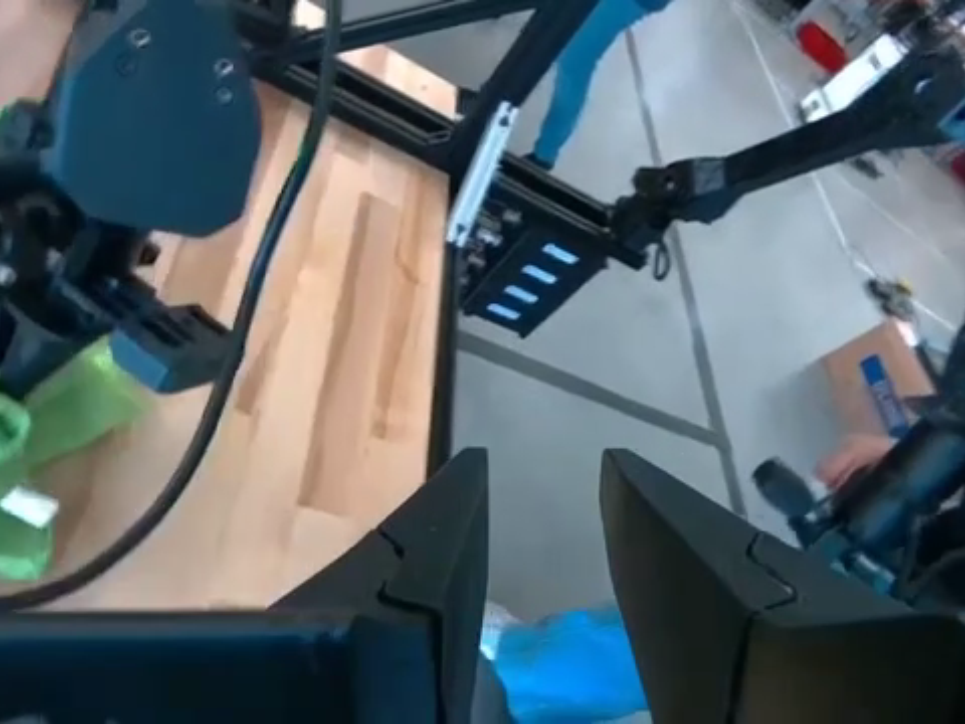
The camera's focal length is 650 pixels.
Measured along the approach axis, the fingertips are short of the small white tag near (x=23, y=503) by 21 centimeters.
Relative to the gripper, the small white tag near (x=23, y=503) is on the left.
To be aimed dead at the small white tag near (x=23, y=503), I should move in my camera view down.
